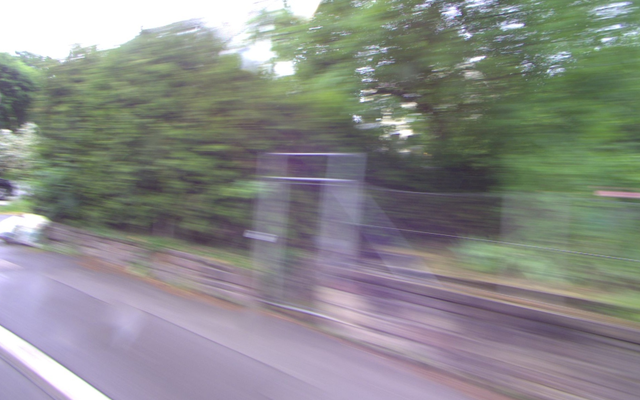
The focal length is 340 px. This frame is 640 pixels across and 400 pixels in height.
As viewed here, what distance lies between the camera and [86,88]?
6.95 m

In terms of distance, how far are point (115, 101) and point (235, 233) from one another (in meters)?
3.59

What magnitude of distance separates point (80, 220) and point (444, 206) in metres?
8.42

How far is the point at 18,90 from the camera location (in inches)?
1310

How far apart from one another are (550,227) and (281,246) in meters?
4.61

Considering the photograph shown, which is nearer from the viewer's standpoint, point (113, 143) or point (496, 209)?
point (113, 143)

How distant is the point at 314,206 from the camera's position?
6.53 meters

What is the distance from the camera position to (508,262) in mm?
5990

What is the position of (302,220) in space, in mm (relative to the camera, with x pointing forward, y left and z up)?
(6309, 333, -370)

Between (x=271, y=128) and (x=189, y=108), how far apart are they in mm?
1396

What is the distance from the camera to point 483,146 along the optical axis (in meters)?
8.37

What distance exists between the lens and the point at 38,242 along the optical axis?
698 centimetres

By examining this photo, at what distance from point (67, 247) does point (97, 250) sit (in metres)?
0.89

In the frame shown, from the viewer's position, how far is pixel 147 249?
5716 millimetres

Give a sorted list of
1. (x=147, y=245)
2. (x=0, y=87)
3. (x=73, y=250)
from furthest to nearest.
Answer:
(x=0, y=87) → (x=73, y=250) → (x=147, y=245)

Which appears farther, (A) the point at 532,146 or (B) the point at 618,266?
(A) the point at 532,146

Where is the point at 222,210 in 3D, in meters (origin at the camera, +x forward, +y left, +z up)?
(5.26, 1.52, -0.16)

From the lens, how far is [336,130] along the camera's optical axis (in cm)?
698

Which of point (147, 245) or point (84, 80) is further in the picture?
point (84, 80)

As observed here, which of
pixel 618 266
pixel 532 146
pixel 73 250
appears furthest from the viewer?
pixel 532 146

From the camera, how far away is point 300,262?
560cm

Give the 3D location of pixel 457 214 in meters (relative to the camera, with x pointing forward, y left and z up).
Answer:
(9.05, -3.66, -0.37)

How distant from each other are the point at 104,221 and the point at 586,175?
8.63 m
